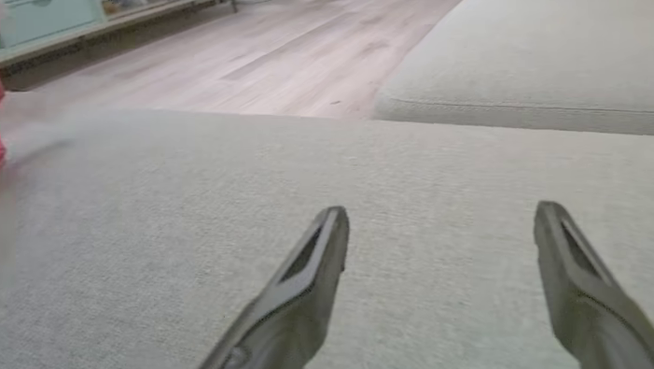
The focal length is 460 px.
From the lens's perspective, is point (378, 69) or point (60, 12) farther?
point (60, 12)

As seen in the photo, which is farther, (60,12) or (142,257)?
(60,12)

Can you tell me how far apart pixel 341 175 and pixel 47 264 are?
0.180 meters

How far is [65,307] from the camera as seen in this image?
0.268 m

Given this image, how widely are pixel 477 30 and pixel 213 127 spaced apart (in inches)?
18.25

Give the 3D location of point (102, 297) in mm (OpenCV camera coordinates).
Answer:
(-113, 58, 268)

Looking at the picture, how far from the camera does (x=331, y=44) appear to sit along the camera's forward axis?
218.5 cm

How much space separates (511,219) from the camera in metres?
0.250

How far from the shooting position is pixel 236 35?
257.3 centimetres

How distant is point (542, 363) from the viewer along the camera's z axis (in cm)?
17.0

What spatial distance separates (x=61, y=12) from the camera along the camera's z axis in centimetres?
219.7

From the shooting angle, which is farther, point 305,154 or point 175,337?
point 305,154

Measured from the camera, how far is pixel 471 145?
1.146ft

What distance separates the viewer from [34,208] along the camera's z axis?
1.224 ft

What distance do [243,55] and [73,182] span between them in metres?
1.910

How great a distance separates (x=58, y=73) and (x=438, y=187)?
2455 mm

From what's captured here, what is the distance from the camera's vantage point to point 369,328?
207mm

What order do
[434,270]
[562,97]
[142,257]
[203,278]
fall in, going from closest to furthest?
[434,270]
[203,278]
[142,257]
[562,97]

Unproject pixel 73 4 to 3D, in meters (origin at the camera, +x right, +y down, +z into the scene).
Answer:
(-1.066, -0.774, 2.236)

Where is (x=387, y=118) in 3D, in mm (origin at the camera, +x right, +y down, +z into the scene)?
(79, -87, 602)

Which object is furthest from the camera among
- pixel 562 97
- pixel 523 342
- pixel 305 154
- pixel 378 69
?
pixel 378 69

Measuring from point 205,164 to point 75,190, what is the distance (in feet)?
0.306

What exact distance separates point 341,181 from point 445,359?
0.162 m
